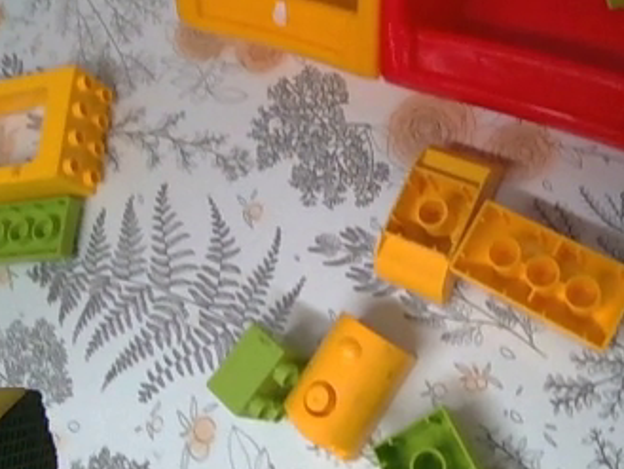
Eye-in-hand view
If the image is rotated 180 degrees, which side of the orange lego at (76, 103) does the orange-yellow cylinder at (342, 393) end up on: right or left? Left.
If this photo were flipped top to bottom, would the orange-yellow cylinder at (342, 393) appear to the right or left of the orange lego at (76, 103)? Right.
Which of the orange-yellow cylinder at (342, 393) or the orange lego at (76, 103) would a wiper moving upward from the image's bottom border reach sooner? The orange-yellow cylinder.
